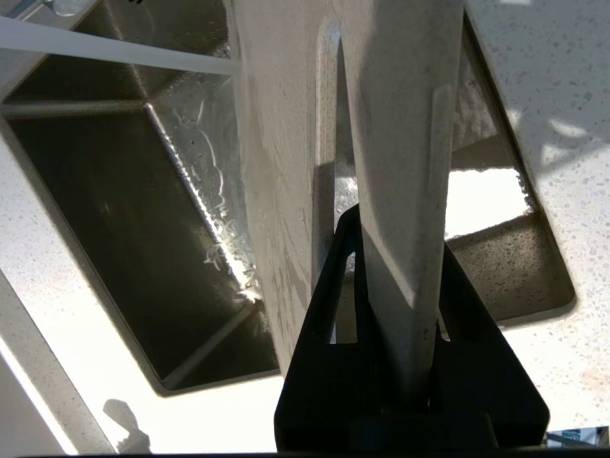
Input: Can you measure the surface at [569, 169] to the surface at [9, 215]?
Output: 69.2 cm.
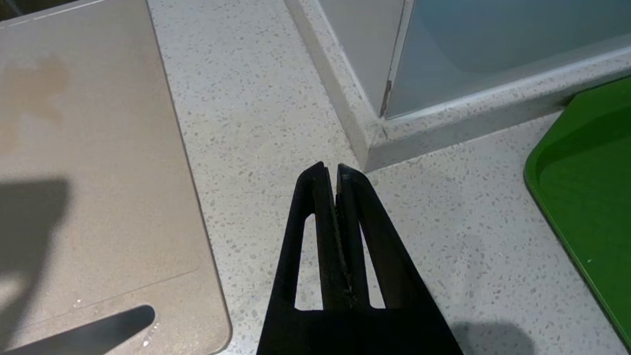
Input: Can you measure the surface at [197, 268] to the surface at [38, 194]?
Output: 14.9 cm.
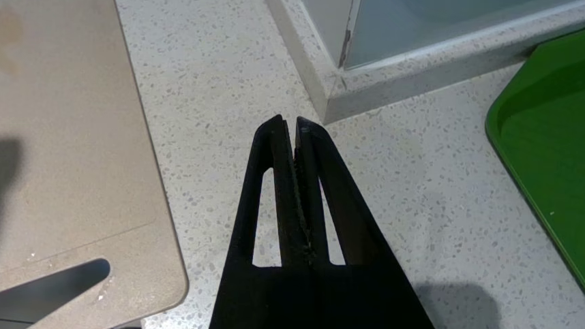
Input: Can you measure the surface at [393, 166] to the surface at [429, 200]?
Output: 3.5 cm.
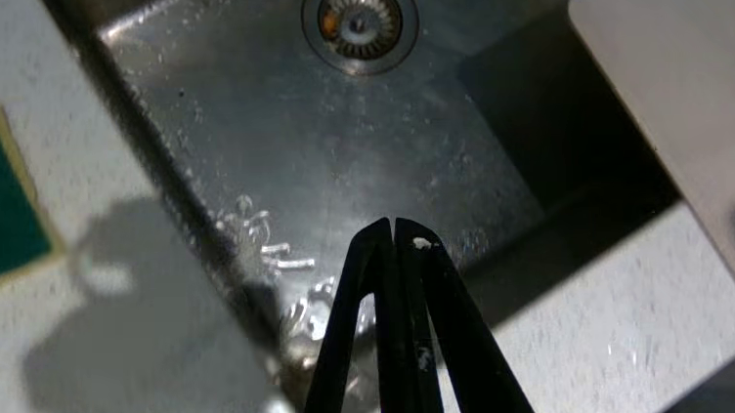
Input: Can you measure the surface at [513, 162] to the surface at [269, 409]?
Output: 39.5 cm.
